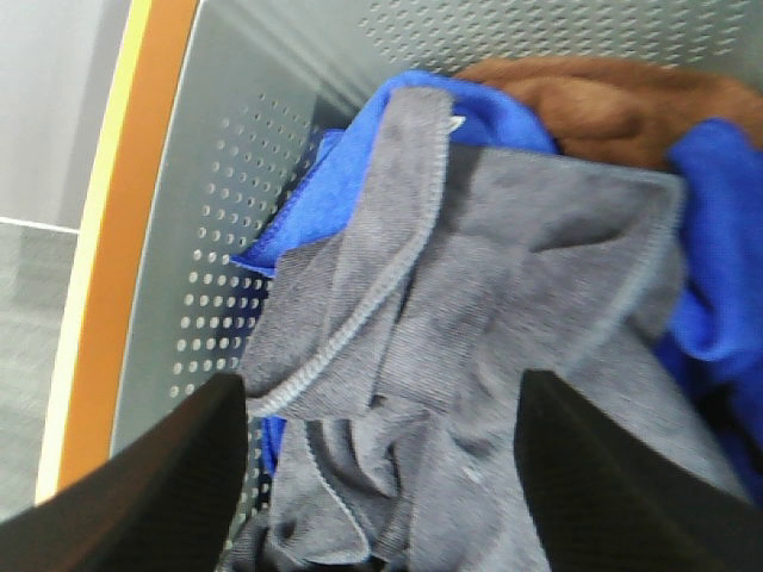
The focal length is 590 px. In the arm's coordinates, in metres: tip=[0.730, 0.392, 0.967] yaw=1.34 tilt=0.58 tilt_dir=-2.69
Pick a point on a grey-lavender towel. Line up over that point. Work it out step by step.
Grey-lavender towel: pixel (477, 334)
Where the gripper would land: (479, 368)
Gap right in the picture ≈ -0.004 m
Gap up in the picture ≈ 0.011 m
Picture right, in the arm's axes = (cos(yaw), sin(yaw)) = (cos(1.34), sin(1.34)) = (0.229, 0.973)
Picture up, in the arm's axes = (-sin(yaw), cos(yaw)) = (-0.973, 0.229)
Move = gap right × picture right + gap up × picture up = -0.004 × (0.229, 0.973) + 0.011 × (-0.973, 0.229) = (-0.012, -0.001) m
Target = tip + move = (0.730, 0.392) + (-0.012, -0.001) = (0.718, 0.391) m
Length of the move = √((-0.012)² + (-0.001)²) = 0.012 m
Lined up before moving (within 0.02 m)? 0.012 < 0.02, so yes
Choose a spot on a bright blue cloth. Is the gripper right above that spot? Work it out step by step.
Bright blue cloth: pixel (715, 237)
Where the gripper would land: (479, 368)
Gap right in the picture ≈ 0.083 m
Gap up in the picture ≈ 0.050 m
Picture right, in the arm's axes = (cos(yaw), sin(yaw)) = (cos(1.34), sin(1.34)) = (0.229, 0.973)
Picture up, in the arm's axes = (-sin(yaw), cos(yaw)) = (-0.973, 0.229)
Move = gap right × picture right + gap up × picture up = 0.083 × (0.229, 0.973) + 0.050 × (-0.973, 0.229) = (-0.030, 0.092) m
Target = tip + move = (0.730, 0.392) + (-0.030, 0.092) = (0.700, 0.484) m
Length of the move = √((-0.030)² + 0.092²) = 0.097 m
Lined up (within 0.02 m)? 0.097 ≥ 0.02, so no
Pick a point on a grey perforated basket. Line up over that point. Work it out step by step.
Grey perforated basket: pixel (228, 237)
Where the gripper would land: (479, 368)
Gap right in the picture ≈ -0.123 m
Gap up in the picture ≈ 0.053 m
Picture right, in the arm's axes = (cos(yaw), sin(yaw)) = (cos(1.34), sin(1.34)) = (0.229, 0.973)
Picture up, in the arm's axes = (-sin(yaw), cos(yaw)) = (-0.973, 0.229)
Move = gap right × picture right + gap up × picture up = -0.123 × (0.229, 0.973) + 0.053 × (-0.973, 0.229) = (-0.080, -0.108) m
Target = tip + move = (0.730, 0.392) + (-0.080, -0.108) = (0.650, 0.284) m
Length of the move = √((-0.080)² + (-0.108)²) = 0.134 m
Lined up before moving (within 0.02 m)? 0.134 ≥ 0.02, so no
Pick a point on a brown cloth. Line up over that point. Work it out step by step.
Brown cloth: pixel (597, 103)
Where the gripper would land: (479, 368)
Gap right in the picture ≈ 0.040 m
Gap up in the picture ≈ 0.123 m
Picture right, in the arm's axes = (cos(yaw), sin(yaw)) = (cos(1.34), sin(1.34)) = (0.229, 0.973)
Picture up, in the arm's axes = (-sin(yaw), cos(yaw)) = (-0.973, 0.229)
Move = gap right × picture right + gap up × picture up = 0.040 × (0.229, 0.973) + 0.123 × (-0.973, 0.229) = (-0.111, 0.067) m
Target = tip + move = (0.730, 0.392) + (-0.111, 0.067) = (0.619, 0.459) m
Length of the move = √((-0.111)² + 0.067²) = 0.130 m
Lined up before moving (within 0.02 m)? 0.130 ≥ 0.02, so no
